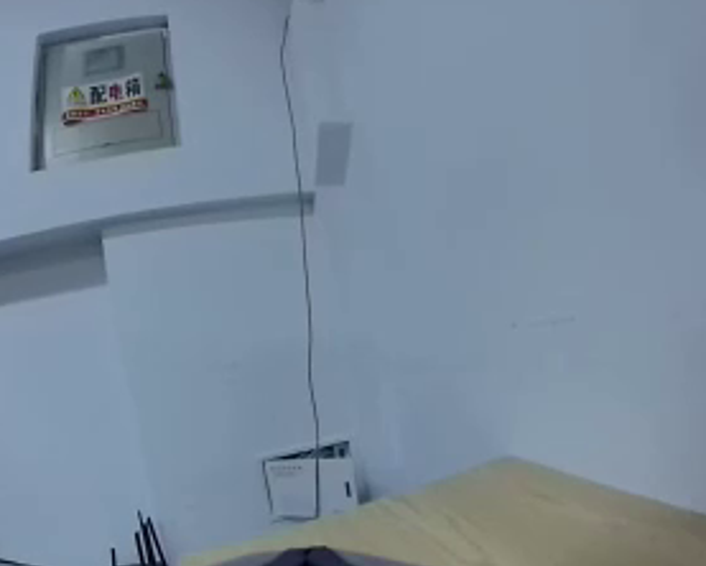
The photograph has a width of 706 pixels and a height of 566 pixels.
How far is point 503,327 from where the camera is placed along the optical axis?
67.0cm

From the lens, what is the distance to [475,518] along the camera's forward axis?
1.482ft

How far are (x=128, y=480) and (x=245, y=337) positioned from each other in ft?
1.96

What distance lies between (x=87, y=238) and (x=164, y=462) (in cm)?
73.2

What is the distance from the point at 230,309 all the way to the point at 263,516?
25.76 inches

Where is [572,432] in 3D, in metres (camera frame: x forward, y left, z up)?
(0.535, -0.349, -0.218)

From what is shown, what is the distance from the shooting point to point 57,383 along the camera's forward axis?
950 millimetres

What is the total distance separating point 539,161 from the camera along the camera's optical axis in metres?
0.57

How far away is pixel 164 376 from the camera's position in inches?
39.24

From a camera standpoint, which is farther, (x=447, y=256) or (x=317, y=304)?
(x=317, y=304)

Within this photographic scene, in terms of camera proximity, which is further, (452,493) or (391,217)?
(391,217)

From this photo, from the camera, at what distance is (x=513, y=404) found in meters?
0.65

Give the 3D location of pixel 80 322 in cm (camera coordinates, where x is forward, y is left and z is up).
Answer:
(101.2, 83.9, -9.3)

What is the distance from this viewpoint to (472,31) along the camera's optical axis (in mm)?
648

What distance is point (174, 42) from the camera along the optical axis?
1.15 m

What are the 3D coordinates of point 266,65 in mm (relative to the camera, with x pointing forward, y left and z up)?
(1231, 272, 742)

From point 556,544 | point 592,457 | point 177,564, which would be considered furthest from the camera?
point 177,564

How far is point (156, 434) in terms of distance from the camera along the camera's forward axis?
37.58 inches

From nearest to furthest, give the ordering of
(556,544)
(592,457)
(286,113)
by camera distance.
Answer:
1. (556,544)
2. (592,457)
3. (286,113)

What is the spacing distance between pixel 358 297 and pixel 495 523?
0.84m

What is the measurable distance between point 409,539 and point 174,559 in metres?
0.91

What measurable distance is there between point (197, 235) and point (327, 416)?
2.260 ft

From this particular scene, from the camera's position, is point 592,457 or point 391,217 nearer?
point 592,457
